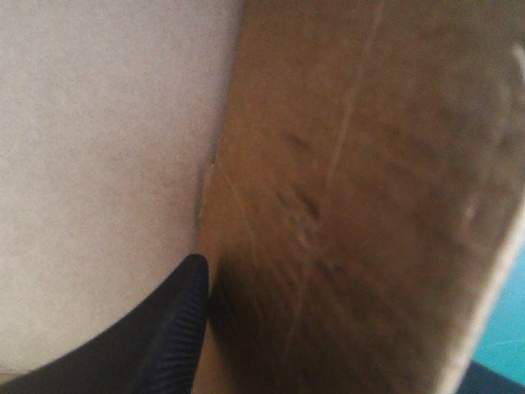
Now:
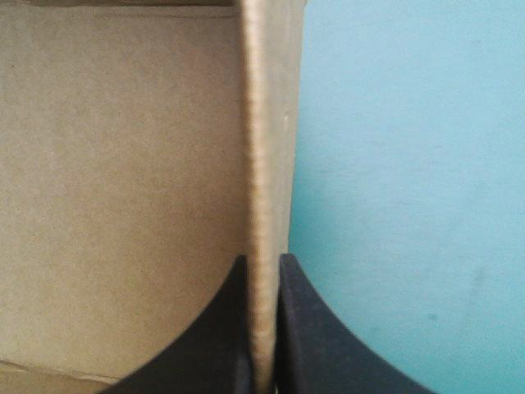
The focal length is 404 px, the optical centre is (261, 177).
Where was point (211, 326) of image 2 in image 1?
on the gripper
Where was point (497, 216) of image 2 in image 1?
out of view
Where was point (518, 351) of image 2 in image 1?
out of view
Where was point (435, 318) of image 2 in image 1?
out of view
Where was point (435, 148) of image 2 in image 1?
out of view
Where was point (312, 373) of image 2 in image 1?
on the gripper
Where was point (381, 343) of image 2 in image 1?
out of view
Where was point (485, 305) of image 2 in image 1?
out of view
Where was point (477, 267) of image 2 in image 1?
out of view
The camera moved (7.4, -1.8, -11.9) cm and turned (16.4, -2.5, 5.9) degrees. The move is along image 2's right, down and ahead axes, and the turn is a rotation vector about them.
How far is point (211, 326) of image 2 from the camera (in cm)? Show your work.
Same point in image 1: it moves with the camera, so can't triangulate
Estimated depth ≈ 8.1 cm
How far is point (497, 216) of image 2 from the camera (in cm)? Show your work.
Same point in image 1: out of view, so can't triangulate
Estimated depth ≈ 26.0 cm
